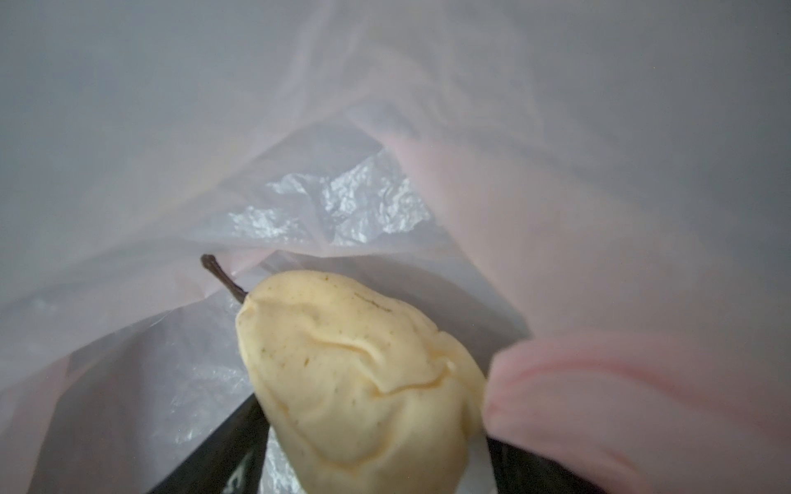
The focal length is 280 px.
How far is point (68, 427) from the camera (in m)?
0.138
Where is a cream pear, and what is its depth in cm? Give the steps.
Location: (359, 376)
Edges: (251, 382), (485, 382)
Apparent span = 485 - 251 = 234 px
True span ≈ 7.3 cm
Distance = focal length × true span / apparent span = 280 × 7.3 / 234 = 8.7 cm
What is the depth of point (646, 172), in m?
0.139
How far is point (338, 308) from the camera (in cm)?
9.1
